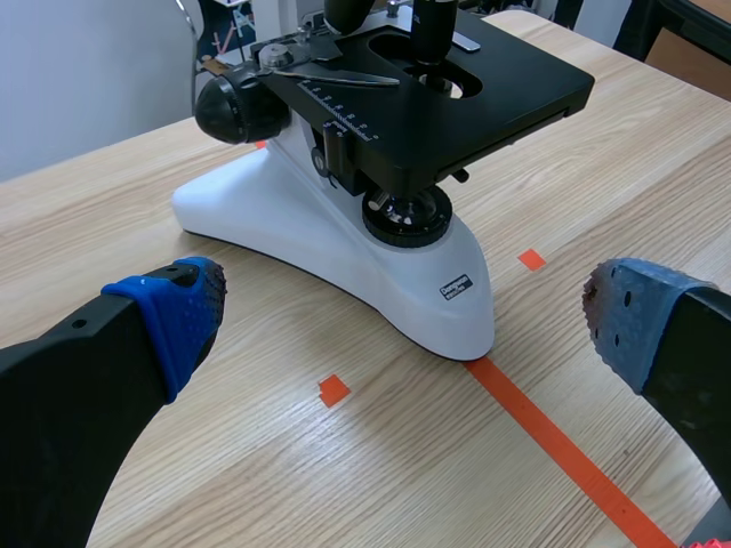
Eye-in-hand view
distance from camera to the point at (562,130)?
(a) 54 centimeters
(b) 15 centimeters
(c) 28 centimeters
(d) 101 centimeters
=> a
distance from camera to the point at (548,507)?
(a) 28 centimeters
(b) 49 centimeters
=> a
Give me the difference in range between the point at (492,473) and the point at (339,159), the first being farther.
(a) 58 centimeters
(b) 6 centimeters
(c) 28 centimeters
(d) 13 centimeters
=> b
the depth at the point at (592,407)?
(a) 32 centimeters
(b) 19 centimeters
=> a
